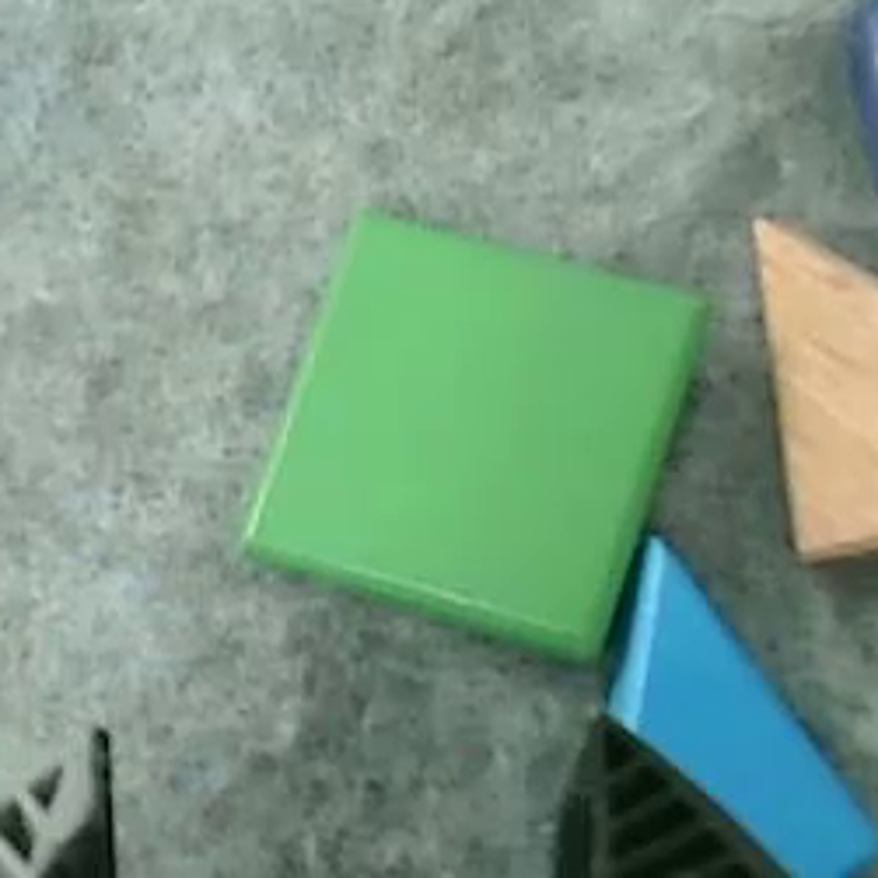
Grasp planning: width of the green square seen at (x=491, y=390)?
about 0.031 meters

